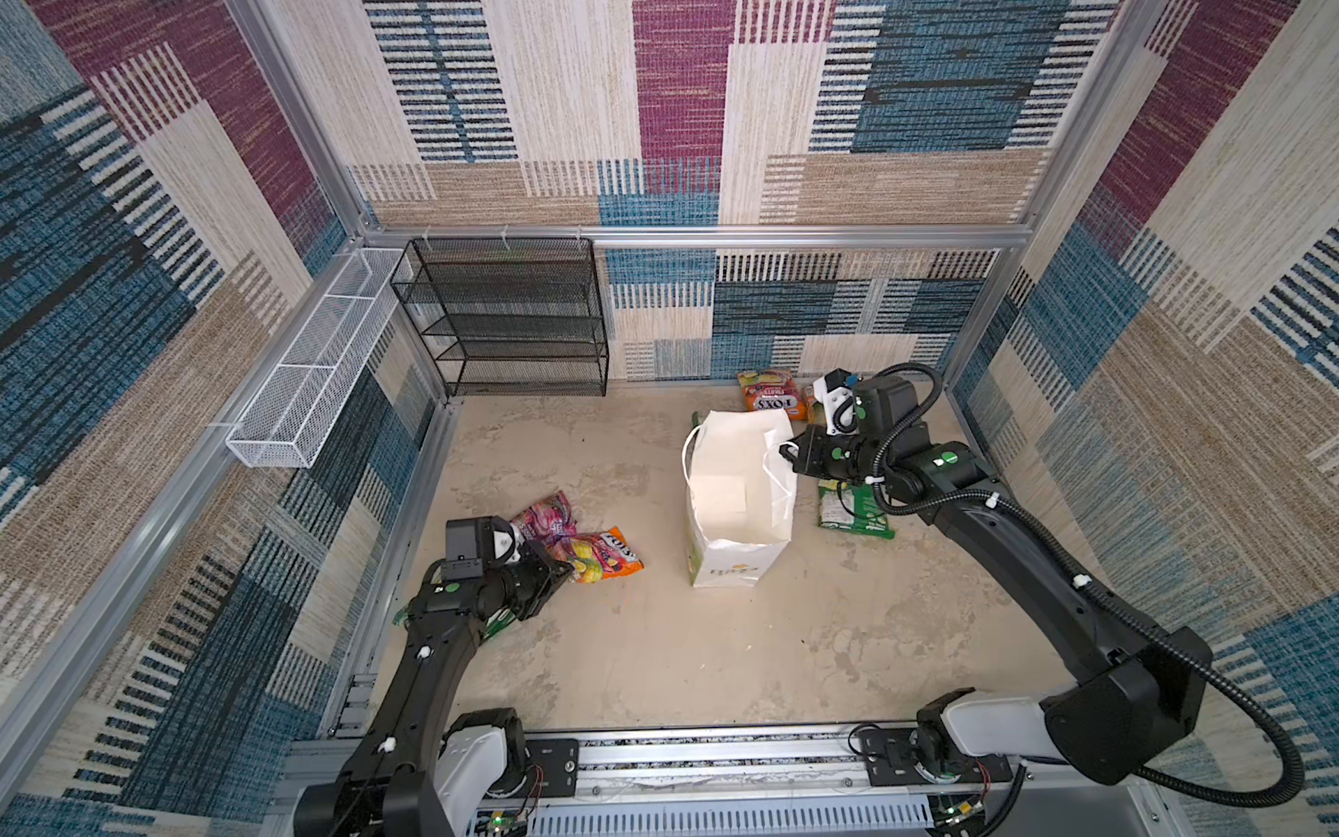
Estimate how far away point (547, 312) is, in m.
1.128
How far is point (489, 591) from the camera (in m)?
0.618
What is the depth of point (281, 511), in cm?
75.7
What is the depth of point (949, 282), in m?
1.098
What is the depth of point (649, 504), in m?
1.034
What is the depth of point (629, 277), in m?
1.070
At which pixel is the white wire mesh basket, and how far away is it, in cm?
(273, 429), 70.2 cm
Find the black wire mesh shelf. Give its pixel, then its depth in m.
(501, 319), 1.135 m
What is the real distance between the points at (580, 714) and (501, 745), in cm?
18.3
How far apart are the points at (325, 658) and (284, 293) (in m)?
0.567
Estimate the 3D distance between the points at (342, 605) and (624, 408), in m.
0.645
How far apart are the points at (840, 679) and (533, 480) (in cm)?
66.5
